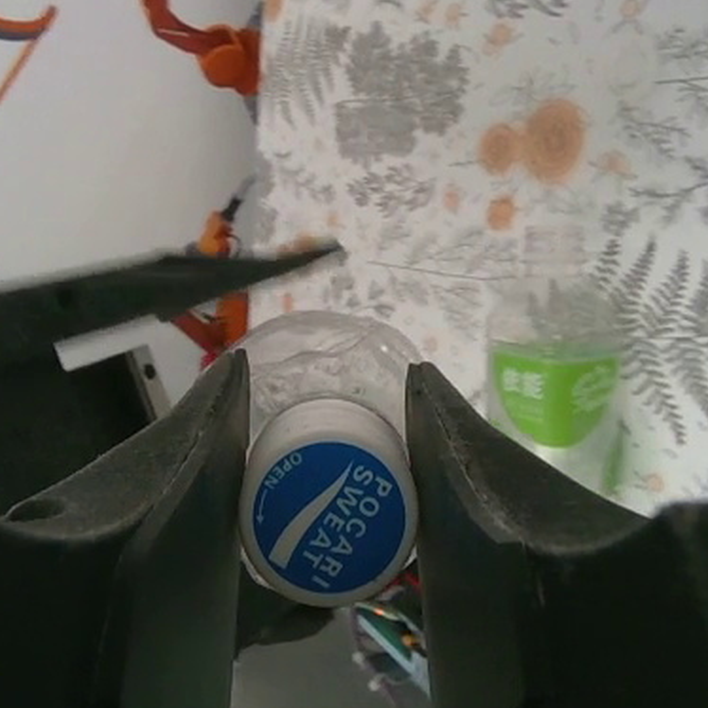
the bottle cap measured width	2.8 cm
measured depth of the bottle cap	11.9 cm
